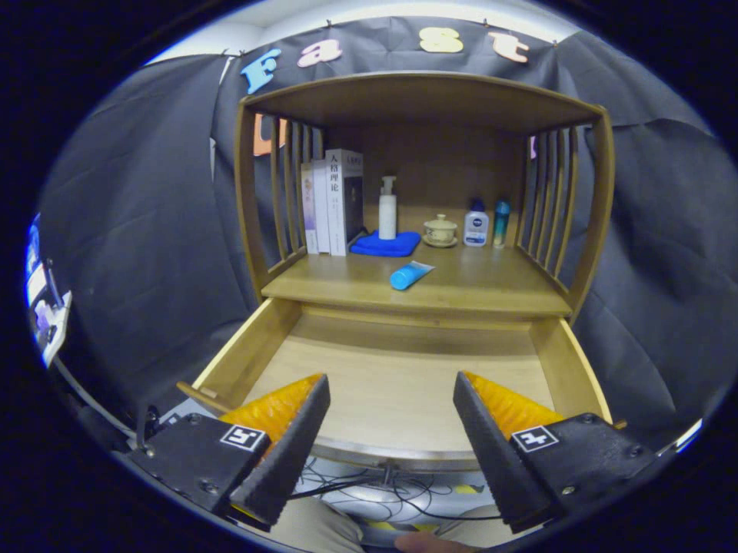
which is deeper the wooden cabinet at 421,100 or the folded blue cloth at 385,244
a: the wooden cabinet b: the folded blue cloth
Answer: b
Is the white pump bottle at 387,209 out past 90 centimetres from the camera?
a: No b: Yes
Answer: a
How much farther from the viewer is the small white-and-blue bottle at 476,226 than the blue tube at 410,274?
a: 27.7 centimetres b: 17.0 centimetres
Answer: b
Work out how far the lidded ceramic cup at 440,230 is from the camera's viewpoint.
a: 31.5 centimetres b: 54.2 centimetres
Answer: b
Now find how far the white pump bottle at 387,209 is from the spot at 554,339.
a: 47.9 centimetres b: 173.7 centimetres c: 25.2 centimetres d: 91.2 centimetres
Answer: a
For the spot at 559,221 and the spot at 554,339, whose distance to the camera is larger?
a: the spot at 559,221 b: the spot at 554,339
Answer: a
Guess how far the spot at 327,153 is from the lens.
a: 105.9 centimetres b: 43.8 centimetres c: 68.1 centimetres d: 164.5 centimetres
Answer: b
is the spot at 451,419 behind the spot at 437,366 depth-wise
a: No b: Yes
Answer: a
